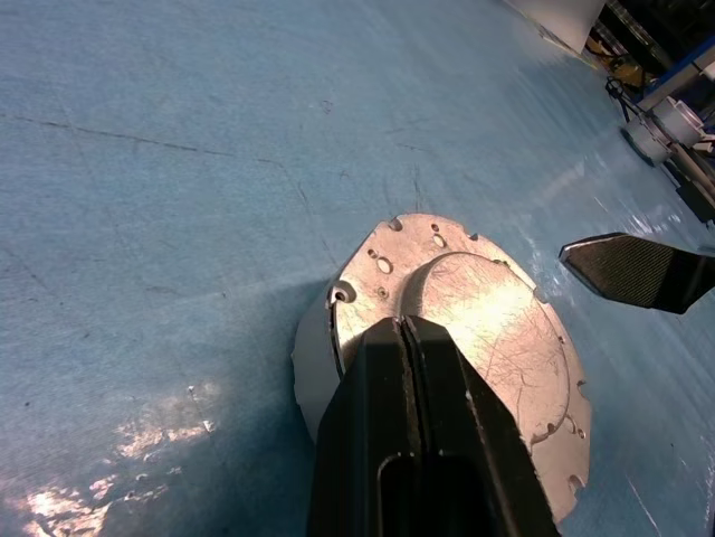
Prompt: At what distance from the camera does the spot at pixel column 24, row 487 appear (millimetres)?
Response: ~85mm.

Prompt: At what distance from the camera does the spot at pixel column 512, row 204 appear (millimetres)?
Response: ~296mm.

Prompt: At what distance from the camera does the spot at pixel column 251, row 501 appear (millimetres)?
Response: ~108mm.

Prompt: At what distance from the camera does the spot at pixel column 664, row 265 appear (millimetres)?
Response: ~162mm.

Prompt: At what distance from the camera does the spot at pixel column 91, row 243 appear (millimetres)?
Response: ~116mm.

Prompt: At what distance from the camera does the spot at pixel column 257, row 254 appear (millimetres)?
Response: ~146mm.

